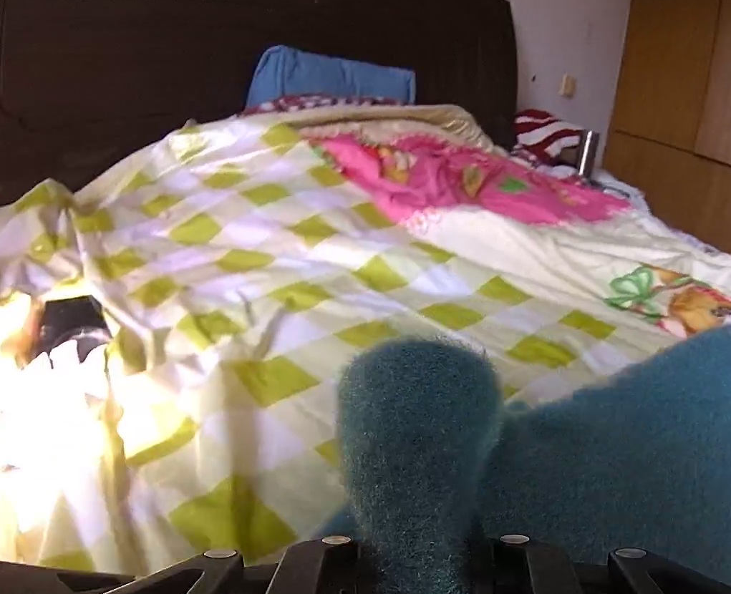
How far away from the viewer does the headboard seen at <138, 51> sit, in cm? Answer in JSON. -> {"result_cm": 80.2}
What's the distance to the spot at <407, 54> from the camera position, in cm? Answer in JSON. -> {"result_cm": 117.5}
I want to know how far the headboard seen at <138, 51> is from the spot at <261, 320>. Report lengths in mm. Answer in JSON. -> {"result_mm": 626}
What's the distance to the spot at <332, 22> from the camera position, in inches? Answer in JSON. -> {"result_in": 40.7}
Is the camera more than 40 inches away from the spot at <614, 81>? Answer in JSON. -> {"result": true}
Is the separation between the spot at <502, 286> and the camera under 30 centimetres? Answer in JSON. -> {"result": false}
